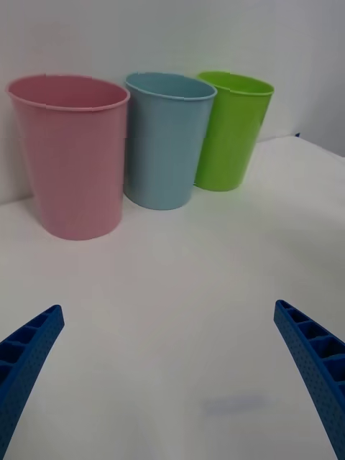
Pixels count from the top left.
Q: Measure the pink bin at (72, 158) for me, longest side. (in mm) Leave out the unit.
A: 267
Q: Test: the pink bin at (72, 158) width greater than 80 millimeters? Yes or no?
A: yes
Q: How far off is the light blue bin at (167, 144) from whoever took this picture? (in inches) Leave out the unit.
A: 19.2
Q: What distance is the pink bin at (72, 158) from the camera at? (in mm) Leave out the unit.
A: 386
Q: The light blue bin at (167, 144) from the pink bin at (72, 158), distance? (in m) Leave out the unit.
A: 0.173
